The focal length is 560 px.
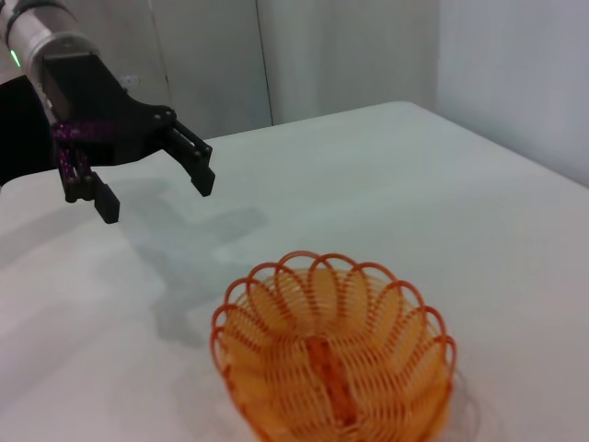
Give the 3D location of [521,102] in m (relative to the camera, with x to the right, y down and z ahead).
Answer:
(0.271, -0.147, 0.692)

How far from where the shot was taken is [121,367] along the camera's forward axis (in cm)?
40.4

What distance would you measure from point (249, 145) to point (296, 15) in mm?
731

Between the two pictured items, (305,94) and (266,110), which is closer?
(305,94)

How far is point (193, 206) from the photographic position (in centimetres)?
61.4

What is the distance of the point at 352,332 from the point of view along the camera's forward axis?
0.38 m

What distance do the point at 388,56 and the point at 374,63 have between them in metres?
0.06

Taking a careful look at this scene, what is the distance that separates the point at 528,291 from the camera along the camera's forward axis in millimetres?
454

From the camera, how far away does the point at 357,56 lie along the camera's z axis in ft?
3.60

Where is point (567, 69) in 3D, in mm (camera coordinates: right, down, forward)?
(290, -166, 612)

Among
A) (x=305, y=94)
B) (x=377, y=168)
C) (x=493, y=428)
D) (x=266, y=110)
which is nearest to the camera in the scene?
(x=493, y=428)

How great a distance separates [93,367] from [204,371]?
0.270 ft

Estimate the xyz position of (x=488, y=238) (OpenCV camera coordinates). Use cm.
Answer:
(17.6, 1.5, 52.6)

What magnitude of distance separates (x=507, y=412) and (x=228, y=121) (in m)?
1.64

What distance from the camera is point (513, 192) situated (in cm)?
60.0

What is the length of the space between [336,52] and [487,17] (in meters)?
0.51

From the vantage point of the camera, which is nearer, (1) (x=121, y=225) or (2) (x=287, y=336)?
(2) (x=287, y=336)

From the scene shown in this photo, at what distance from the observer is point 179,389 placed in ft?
1.26

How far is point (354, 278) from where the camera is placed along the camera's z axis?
1.291 feet

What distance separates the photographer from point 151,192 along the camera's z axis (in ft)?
2.13

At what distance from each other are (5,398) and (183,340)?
0.408 ft

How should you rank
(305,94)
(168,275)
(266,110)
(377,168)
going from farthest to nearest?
(266,110) > (305,94) > (377,168) > (168,275)
